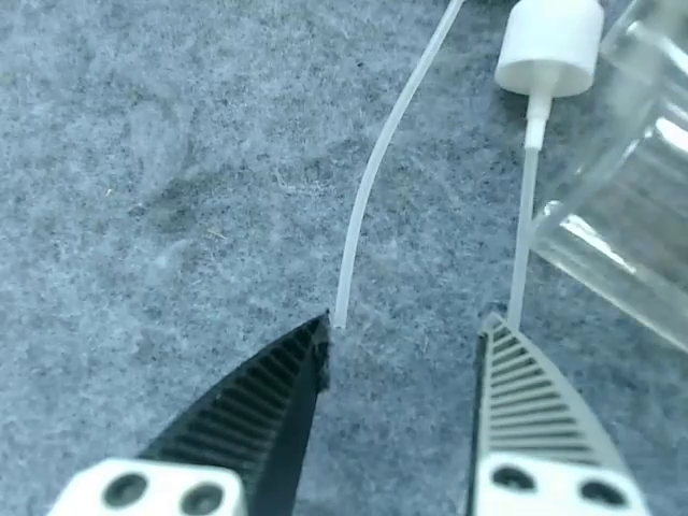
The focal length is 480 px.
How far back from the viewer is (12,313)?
16.0 cm

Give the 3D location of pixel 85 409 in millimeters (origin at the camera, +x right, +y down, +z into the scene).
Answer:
(-81, 48, 153)

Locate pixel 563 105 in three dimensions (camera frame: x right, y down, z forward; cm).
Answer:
(6.7, -4.6, 14.8)

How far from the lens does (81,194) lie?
161 mm

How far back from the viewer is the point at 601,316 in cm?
14.2

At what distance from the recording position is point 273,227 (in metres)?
0.153

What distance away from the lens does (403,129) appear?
15.2 cm

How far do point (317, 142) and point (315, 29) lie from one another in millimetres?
39

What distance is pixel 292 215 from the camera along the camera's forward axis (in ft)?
0.500

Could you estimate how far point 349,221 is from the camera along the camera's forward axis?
0.494 feet

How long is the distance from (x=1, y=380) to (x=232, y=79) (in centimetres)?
12.5

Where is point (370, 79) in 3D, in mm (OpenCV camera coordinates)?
(8, -56, 153)

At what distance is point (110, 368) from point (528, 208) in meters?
0.138

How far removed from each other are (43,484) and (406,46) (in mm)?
180

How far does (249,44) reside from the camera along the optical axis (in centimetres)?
15.9

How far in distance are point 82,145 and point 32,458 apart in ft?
0.335

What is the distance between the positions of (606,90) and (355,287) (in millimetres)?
95

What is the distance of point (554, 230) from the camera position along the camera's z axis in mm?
144

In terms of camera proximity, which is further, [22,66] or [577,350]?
[22,66]
